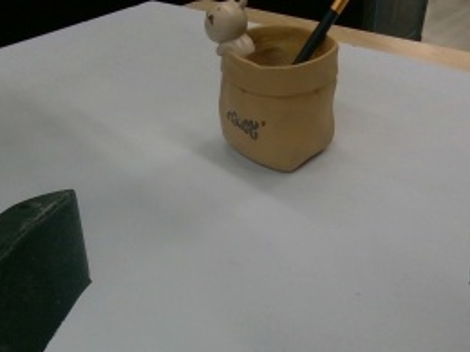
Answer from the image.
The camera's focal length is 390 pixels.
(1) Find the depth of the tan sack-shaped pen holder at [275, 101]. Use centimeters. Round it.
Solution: Depth: 24 cm.
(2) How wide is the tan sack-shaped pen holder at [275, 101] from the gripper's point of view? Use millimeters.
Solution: My estimate is 74 mm.
